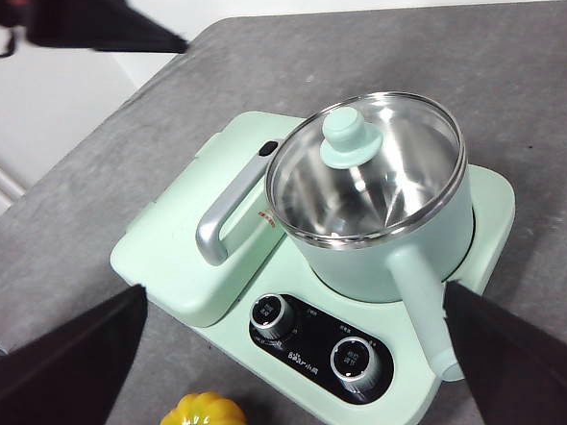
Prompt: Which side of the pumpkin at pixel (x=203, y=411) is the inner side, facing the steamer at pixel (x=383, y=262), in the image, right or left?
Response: right

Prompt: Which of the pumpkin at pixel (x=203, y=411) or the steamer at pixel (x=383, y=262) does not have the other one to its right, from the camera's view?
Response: the steamer

